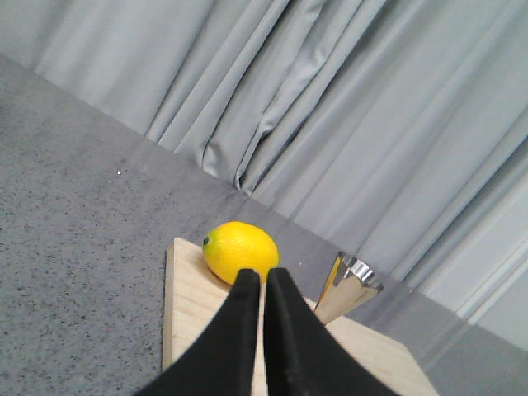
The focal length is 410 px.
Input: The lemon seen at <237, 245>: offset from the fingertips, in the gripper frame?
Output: left: 2.3 cm / down: 12.7 cm / forward: 25.5 cm
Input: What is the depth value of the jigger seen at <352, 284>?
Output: roughly 33.1 cm
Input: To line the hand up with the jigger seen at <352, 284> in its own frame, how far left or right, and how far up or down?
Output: right: 7.4 cm / down: 12.2 cm
